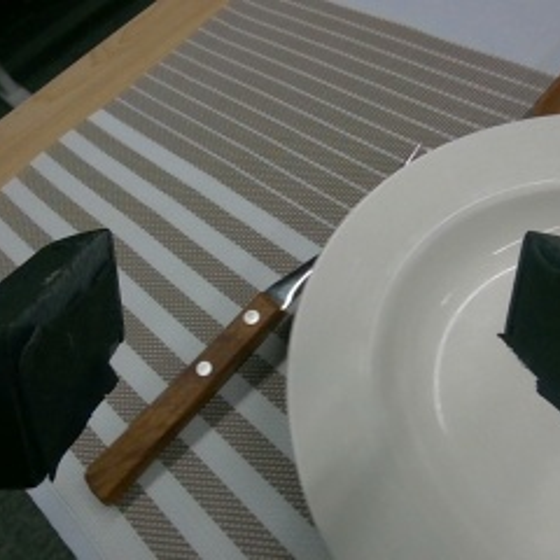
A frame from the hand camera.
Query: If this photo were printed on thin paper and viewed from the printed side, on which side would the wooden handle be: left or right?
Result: left
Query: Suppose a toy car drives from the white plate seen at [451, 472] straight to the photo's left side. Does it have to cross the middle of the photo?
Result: yes
